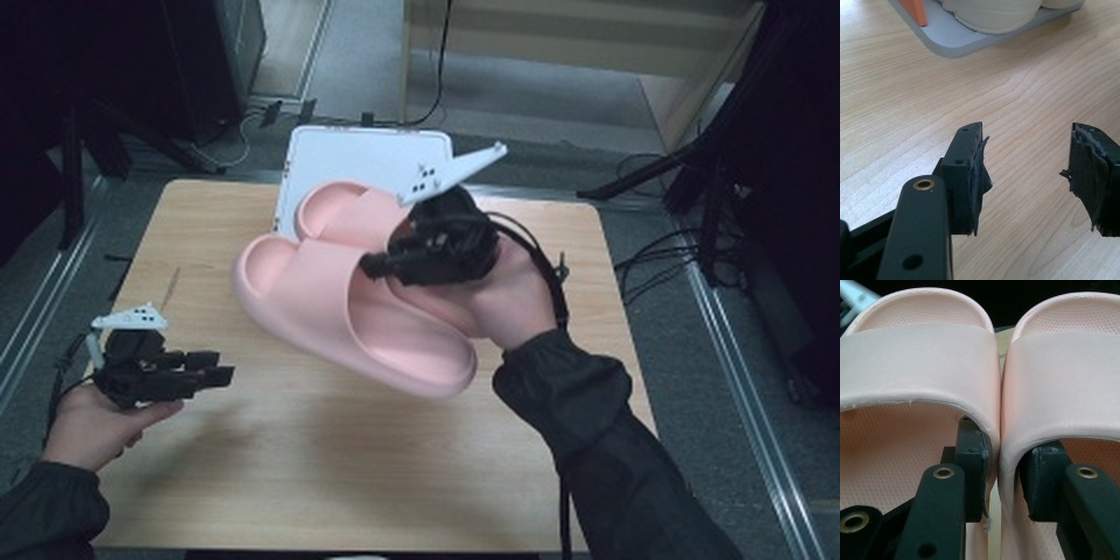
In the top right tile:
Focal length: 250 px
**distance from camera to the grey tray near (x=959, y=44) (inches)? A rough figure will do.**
9 in

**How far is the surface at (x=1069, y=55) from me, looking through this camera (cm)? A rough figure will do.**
27 cm

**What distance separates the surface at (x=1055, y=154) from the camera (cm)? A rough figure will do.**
21 cm

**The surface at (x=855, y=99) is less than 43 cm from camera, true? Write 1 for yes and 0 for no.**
1

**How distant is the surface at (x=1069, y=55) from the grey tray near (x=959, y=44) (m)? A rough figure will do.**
0.13 m

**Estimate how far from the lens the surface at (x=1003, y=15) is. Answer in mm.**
213 mm

